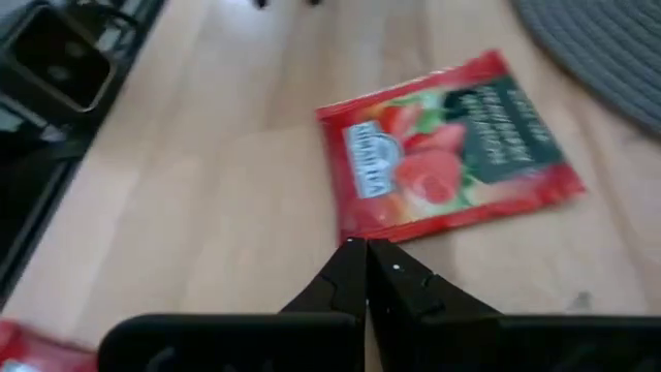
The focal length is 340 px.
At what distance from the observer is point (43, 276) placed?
0.484 ft

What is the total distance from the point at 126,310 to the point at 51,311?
3.8 cm

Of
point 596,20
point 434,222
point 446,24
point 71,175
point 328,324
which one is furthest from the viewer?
point 71,175

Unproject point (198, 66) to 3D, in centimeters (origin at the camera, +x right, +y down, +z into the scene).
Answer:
(-7.5, -6.9, 19.3)

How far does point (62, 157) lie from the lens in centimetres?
18.6

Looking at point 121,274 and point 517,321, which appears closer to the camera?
point 517,321

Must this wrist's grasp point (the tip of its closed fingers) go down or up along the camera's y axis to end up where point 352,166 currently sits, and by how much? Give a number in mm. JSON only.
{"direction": "up", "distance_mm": 27}

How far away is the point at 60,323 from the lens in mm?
132

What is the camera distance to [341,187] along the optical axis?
0.408ft

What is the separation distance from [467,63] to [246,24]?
0.430 feet

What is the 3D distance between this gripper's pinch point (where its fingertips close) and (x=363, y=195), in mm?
19

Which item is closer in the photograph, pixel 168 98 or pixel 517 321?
pixel 517 321

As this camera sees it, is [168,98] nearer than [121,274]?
No

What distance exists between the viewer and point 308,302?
0.211ft

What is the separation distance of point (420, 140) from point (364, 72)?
0.05 metres

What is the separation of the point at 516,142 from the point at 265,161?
95mm

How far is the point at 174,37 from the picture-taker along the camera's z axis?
216mm

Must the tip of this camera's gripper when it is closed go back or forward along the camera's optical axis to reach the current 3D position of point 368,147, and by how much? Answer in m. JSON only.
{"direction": "forward", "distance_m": 0.020}

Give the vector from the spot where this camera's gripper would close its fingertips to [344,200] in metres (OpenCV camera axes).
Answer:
(-0.006, -0.014, 0.012)

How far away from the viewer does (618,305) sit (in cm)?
8.5

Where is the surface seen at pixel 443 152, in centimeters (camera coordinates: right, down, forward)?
(4.0, -1.3, 11.9)

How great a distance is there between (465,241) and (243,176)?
0.09 m

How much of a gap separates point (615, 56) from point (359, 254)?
11.7cm

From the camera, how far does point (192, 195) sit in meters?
0.15

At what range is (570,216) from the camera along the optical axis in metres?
0.10

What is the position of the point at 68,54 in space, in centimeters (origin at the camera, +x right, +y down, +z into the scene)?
(-13.7, -7.0, 17.6)

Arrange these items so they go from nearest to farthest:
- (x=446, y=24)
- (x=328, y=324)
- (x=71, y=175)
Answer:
(x=328, y=324), (x=446, y=24), (x=71, y=175)
